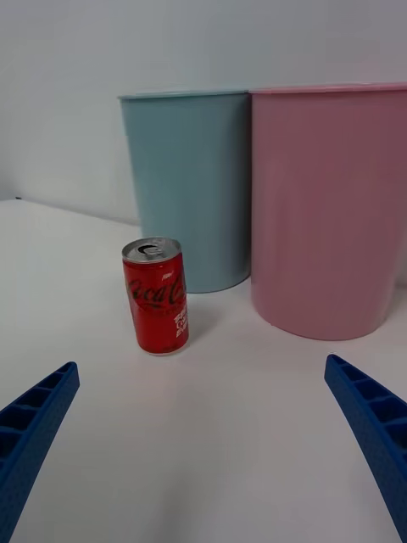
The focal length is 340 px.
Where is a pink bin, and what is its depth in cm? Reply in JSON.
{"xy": [330, 191], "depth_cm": 25.7}
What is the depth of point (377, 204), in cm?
25.6
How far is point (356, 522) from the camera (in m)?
0.192
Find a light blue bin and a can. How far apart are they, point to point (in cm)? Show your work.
Light blue bin: pixel (191, 170), depth ≈ 34.1 cm
Can: pixel (154, 276), depth ≈ 27.6 cm
Difference across the image ≈ 11.1 cm
Depth difference = 34.1 - 27.6 = 6.5 cm
Distance = sqrt(difference across the image^2 + depth difference^2) = sqrt(11.1^2 + 6.5^2) = 12.9 cm
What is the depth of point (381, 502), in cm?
20.1
